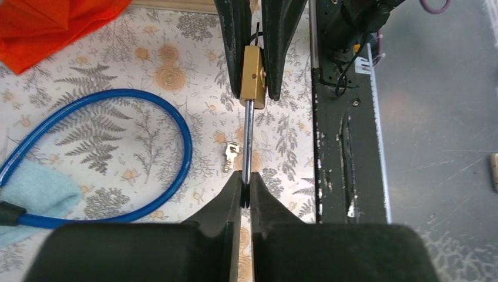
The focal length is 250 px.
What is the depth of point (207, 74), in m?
0.397
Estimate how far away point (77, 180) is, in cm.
31.2
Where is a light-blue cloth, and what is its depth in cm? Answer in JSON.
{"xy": [40, 190], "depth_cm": 28.5}
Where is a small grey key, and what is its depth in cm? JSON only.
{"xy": [232, 151], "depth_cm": 37.0}
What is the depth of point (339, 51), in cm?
45.9
